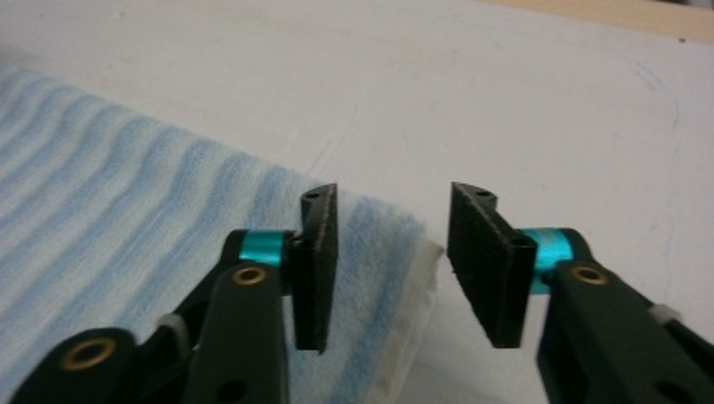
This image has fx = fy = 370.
line length the surface at (x=603, y=115) to the surface at (x=660, y=68) = 4.8 cm
the surface at (x=494, y=366) vs the surface at (x=206, y=42) nearer = the surface at (x=494, y=366)
the surface at (x=172, y=110) depth = 18.5 cm
measured depth of the surface at (x=495, y=150) = 15.6 cm
more distant: the surface at (x=603, y=115) or the surface at (x=536, y=334) = the surface at (x=603, y=115)
